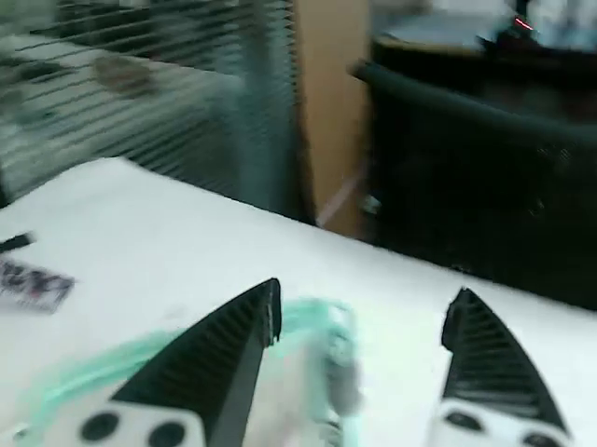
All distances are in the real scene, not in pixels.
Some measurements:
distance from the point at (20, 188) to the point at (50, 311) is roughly 32.8 cm
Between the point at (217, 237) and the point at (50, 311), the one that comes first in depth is the point at (50, 311).
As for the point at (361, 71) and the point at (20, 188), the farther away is the point at (20, 188).
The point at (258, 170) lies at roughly 126.0 cm from the camera.
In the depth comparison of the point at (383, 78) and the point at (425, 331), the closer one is the point at (425, 331).
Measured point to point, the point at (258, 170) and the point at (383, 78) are 77.1 cm apart.
